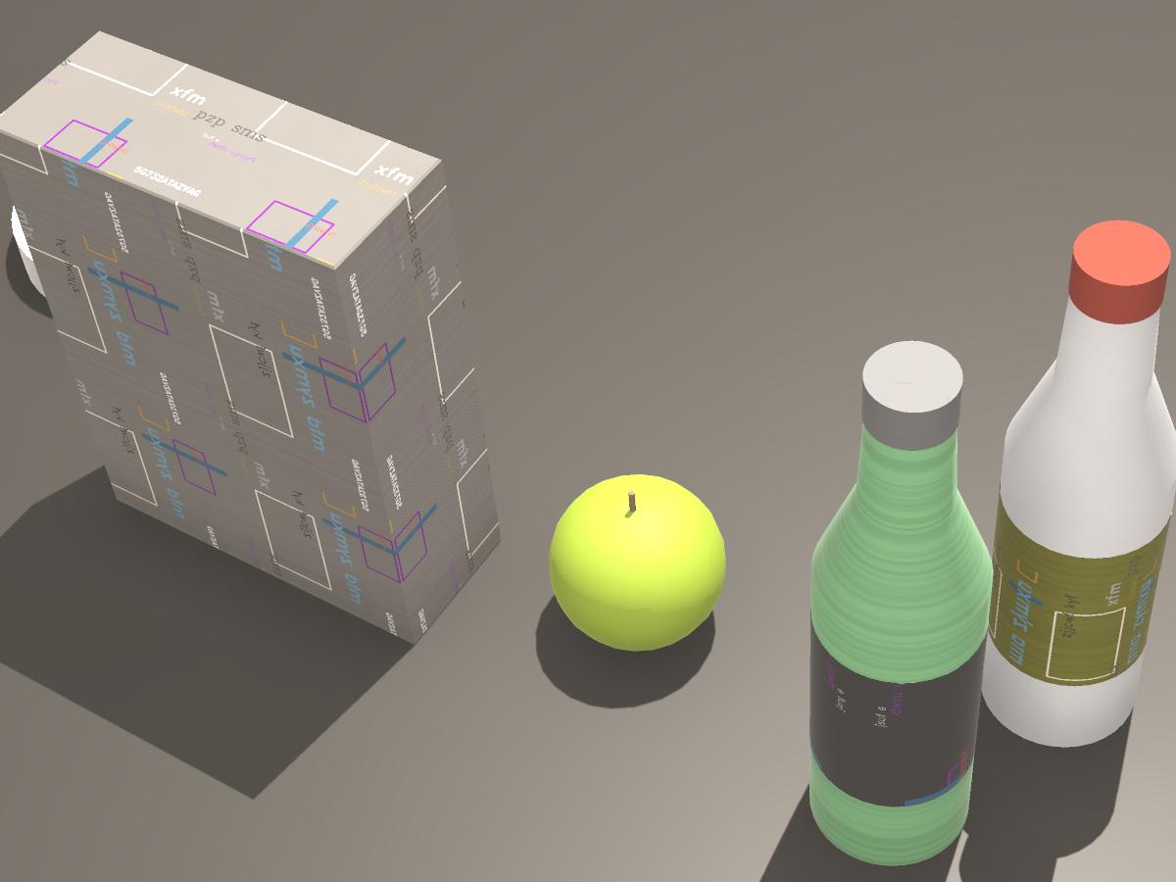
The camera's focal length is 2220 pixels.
Comparing pixel (212, 540) with the bottle at (899, 624), the nearer to the camera is the bottle at (899, 624).
The estimated depth of the box at (261, 325) from the camera is 799 mm.
The distance between the lens and pixel (920, 622) is 715 mm.
Pixel (477, 445) has a depth from the camera of 887 mm.
The distance between the lens and pixel (558, 228) is 1066 mm.
